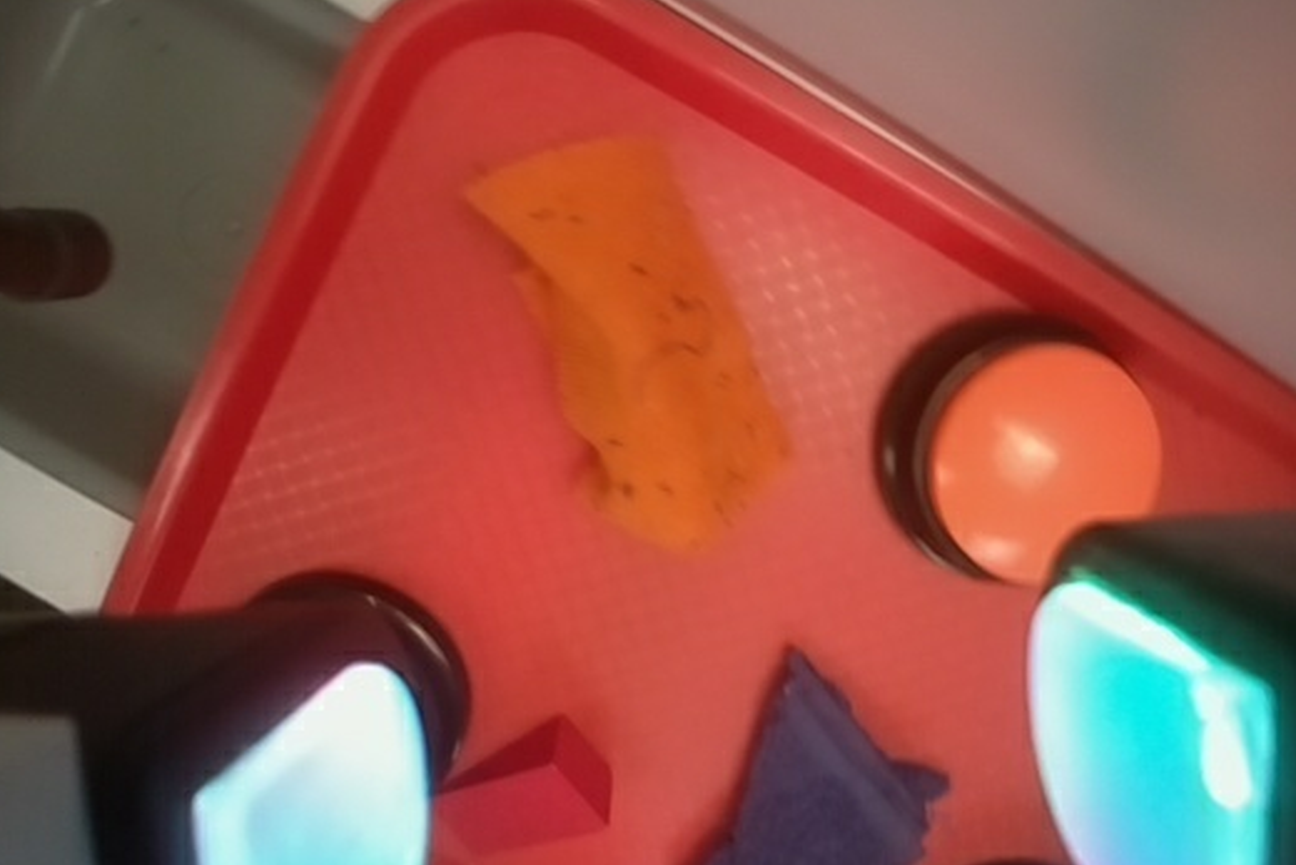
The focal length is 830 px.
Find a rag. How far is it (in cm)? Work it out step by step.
Position in the image: (634, 340)
Endpoints: (555, 148), (722, 531)
Apparent size = √((722 - 555)² + (531 - 148)²) = 418 px
True size ≈ 10.7 cm
Distance = focal length × true size / apparent size = 830 × 10.7 / 418 = 21.2 cm
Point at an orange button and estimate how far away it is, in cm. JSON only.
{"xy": [1040, 459], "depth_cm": 24.2}
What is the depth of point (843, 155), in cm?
24.7
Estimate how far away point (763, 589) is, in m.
0.27
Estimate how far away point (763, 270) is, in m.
0.26
